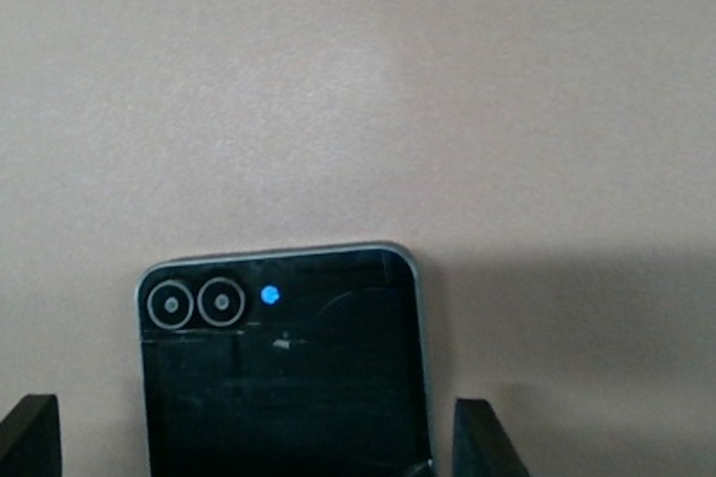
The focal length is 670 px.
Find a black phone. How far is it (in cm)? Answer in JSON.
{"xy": [286, 360], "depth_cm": 17.4}
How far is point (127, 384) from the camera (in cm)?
18.9
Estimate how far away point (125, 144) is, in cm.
19.3
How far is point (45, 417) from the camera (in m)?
0.14
